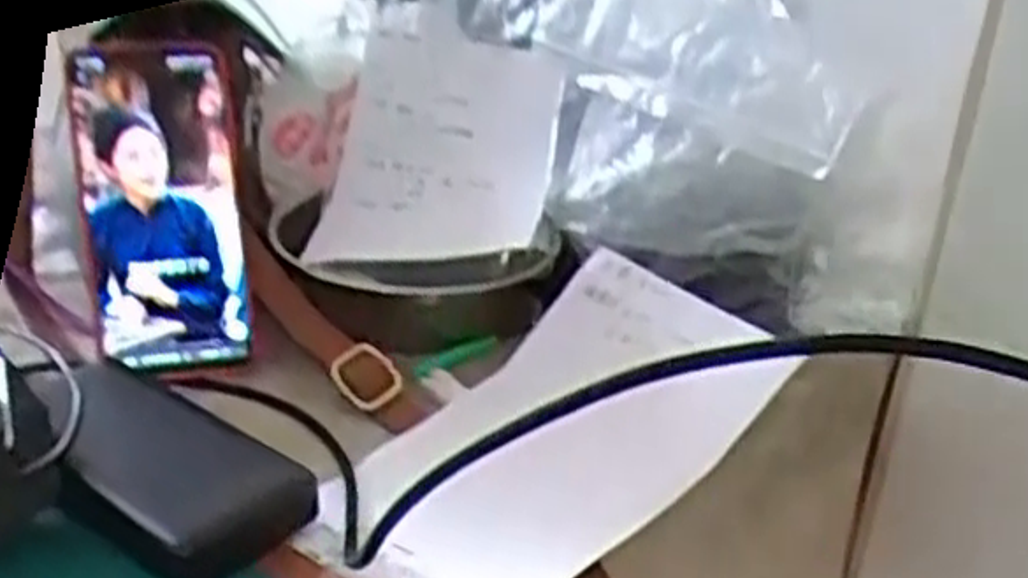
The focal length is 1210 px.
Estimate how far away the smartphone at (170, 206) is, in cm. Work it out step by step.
Opposite edges: (144, 41), (178, 370)
Real size parallel to the image plane ≈ 16.1 cm
Size in the image = √((178 - 144)² + (370 - 41)²) = 331 px
Depth = focal length · real size / size in the image = 1210 · 16.1 / 331 = 58.9 cm
